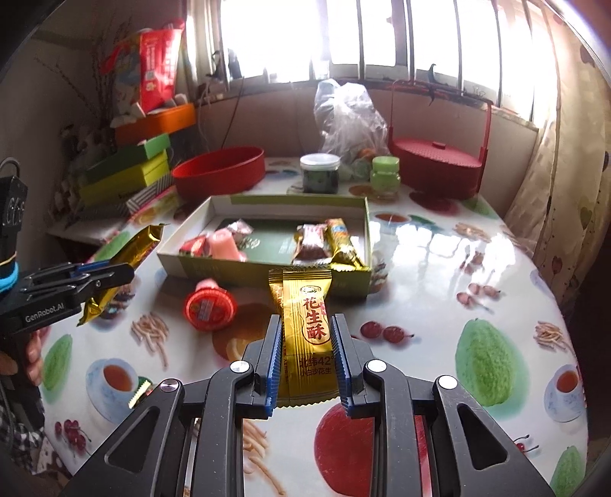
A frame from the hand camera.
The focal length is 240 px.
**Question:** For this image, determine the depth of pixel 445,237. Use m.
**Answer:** 0.294 m

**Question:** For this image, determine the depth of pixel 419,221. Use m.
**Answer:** 0.328 m

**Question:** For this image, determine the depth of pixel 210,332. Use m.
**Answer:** 0.206 m

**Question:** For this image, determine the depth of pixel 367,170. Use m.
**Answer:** 0.446 m

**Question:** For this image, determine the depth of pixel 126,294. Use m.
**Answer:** 0.245 m

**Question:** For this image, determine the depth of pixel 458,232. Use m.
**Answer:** 0.303 m

